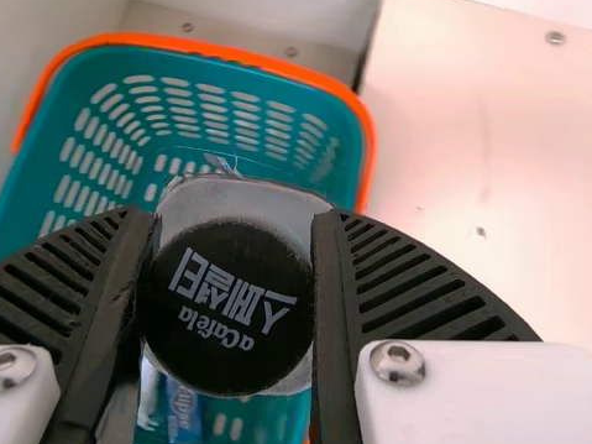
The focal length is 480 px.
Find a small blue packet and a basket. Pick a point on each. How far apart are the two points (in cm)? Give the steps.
Small blue packet: at (183, 402), depth: about 48.3 cm
Basket: at (136, 111), depth: about 49.7 cm
Gap across the image: about 29.8 cm
Depth gap = 49.7 - 48.3 = 1.4 cm
Total distance = sqrt(gap across the image^2 + depth gap^2) = sqrt(29.8^2 + 1.4^2) = 29.8 cm
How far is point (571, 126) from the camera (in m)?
0.437
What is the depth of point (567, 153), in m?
0.431
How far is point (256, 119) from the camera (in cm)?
48.2
